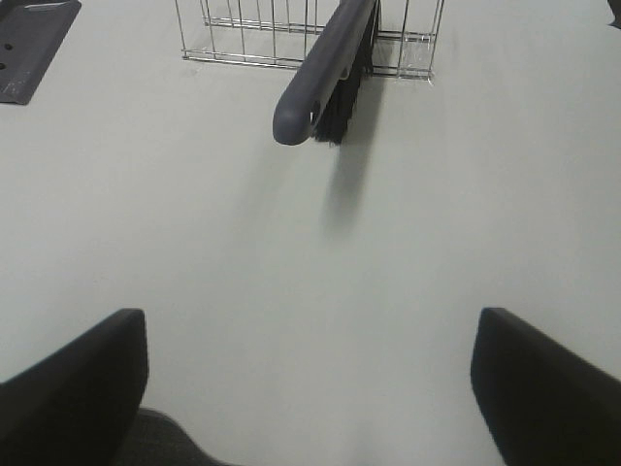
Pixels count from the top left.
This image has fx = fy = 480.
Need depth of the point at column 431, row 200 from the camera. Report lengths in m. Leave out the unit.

0.448

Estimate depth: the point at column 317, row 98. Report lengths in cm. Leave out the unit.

33.9

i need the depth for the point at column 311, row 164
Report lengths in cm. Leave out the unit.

47.6

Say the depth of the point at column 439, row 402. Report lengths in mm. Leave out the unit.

333

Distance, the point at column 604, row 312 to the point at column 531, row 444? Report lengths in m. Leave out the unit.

0.338

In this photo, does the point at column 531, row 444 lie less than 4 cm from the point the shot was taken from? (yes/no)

no

